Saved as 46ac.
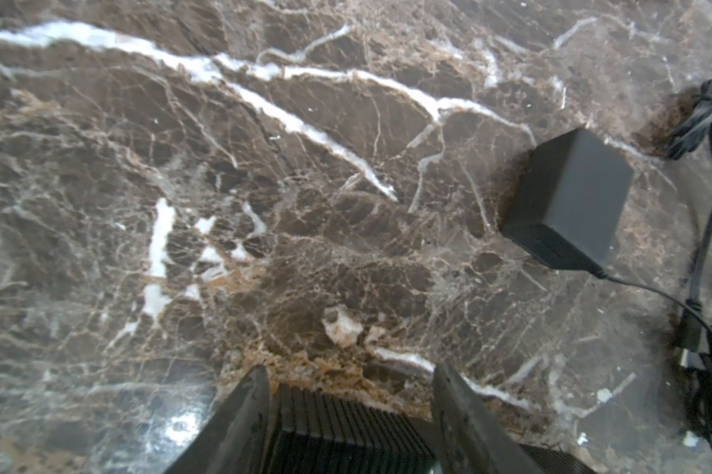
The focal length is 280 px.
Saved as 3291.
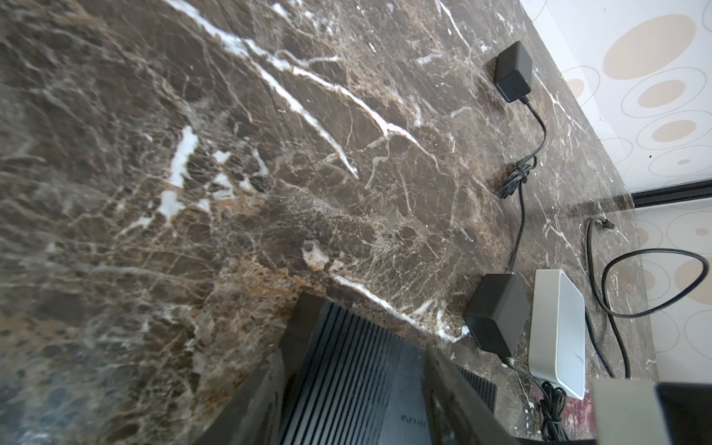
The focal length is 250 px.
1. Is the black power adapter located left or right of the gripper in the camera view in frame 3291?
right
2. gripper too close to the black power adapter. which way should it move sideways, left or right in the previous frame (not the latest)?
left
